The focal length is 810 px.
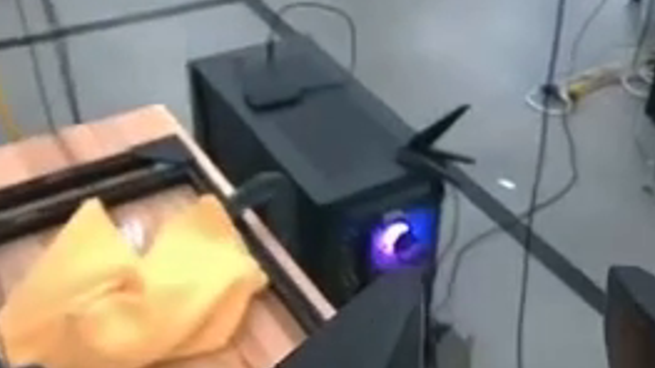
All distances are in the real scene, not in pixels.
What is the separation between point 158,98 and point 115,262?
213.4 centimetres

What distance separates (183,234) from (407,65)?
7.606ft

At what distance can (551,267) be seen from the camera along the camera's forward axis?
2.178 metres

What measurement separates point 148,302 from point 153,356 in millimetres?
50

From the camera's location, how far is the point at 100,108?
9.349 feet

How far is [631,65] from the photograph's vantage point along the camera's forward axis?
3.076 metres

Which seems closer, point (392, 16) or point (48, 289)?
point (48, 289)

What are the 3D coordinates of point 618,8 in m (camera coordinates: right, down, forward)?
(1.323, -0.798, 3.517)

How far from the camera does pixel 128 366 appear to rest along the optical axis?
2.494ft

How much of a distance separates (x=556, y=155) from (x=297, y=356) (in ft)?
8.666

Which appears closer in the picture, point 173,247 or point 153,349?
point 153,349

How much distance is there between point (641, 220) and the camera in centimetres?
234.1

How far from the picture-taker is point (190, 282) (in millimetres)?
811

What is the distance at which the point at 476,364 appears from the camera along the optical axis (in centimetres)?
190.2

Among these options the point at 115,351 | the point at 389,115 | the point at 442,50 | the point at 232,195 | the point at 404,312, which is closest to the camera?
the point at 404,312

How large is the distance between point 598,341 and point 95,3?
246.3cm

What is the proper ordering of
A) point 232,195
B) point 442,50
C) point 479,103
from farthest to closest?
1. point 442,50
2. point 479,103
3. point 232,195

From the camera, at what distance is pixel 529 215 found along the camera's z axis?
2.366 metres

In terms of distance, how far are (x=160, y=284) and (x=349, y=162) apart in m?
0.630

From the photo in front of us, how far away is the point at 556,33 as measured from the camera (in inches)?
128.49

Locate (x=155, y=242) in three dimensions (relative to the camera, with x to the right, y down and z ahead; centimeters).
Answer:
(-17.8, 6.2, 90.0)

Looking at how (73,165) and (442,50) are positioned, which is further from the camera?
(442,50)

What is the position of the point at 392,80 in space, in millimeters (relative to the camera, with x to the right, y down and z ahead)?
(250, -387, 3033)
